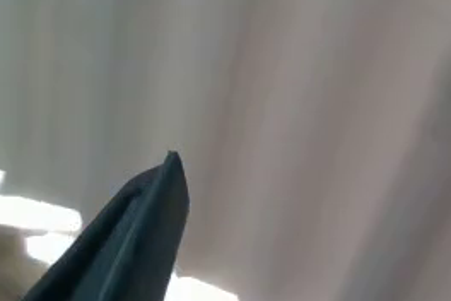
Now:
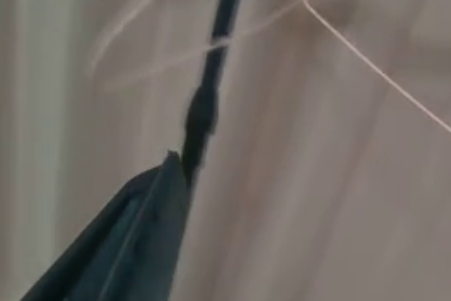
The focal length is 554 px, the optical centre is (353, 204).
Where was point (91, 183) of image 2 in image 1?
[316, 161]
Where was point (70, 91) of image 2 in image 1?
[322, 60]
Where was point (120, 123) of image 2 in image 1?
[359, 104]
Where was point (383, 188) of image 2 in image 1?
out of view
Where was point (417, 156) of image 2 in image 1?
out of view
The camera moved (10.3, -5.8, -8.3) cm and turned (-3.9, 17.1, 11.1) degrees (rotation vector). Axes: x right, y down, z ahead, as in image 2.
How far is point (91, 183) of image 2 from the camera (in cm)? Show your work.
Same point in image 1: (316, 161)
Lens distortion: small
Without the rotation = (316, 161) rotated by (3.9, -17.1, -11.1) degrees = (129, 144)
Parallax in y = 144 - 183 = -39 px
Pixels from centre = 144 - 204 = -60 px
Depth = (focal length · move down - pixels from centre · move ahead) / parallax = (554 · (-5.8) - (-60) · (-8.3)) / (-39) = (-3213.2 - 498) / (-39) = -3711.2 / (-39) = 95.2 cm
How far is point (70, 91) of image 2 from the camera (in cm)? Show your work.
Same point in image 1: (322, 60)
Lens distortion: small
Without the rotation = (322, 60) rotated by (3.9, -17.1, -11.1) degrees = (112, 33)
Parallax in y = 33 - 91 = -58 px
Pixels from centre = 33 - 204 = -171 px
Depth = (focal length · move down - pixels from centre · move ahead) / parallax = (554 · (-5.8) - (-171) · (-8.3)) / (-58) = (-3213.2 - 1419.3) / (-58) = -4632.5 / (-58) = 79.9 cm
